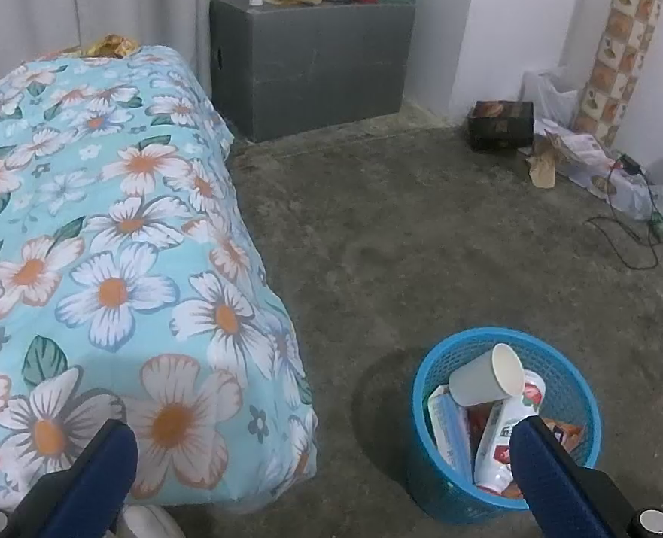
Determine whether the spot at pixel 439,481 is positioned at a distance of less than 0.2 m from the camera. No
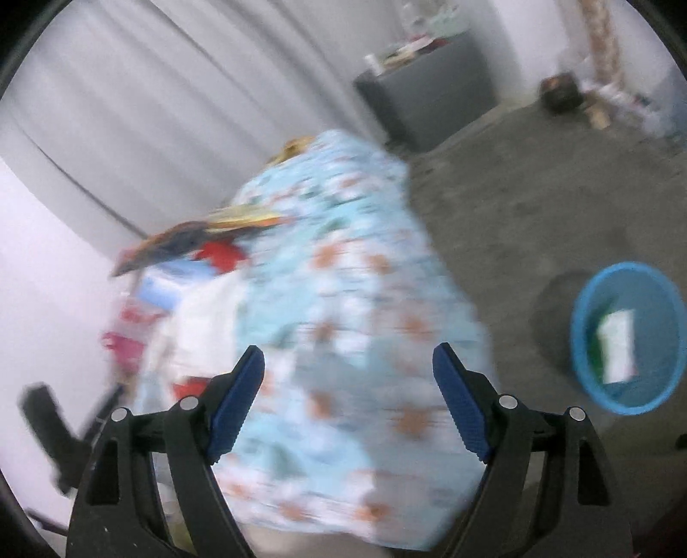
Determine whether the spot at pixel 227,412 is positioned at a distance of less than 0.13 m from the camera. Yes
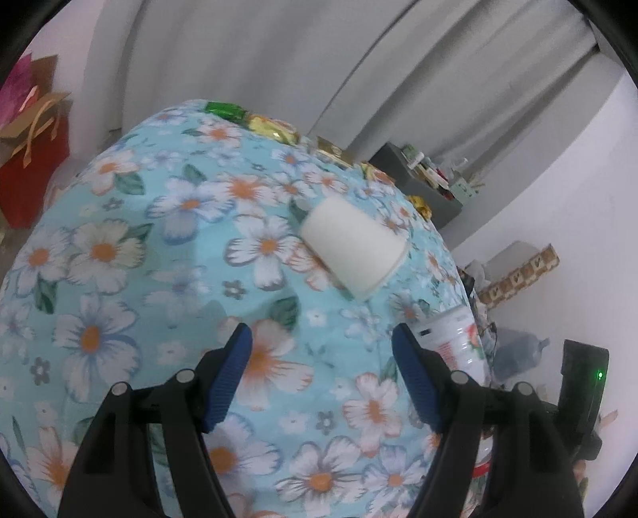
Determine whether the spot at pixel 523,272 is positioned at a distance of less than 0.6 m from the camera. No
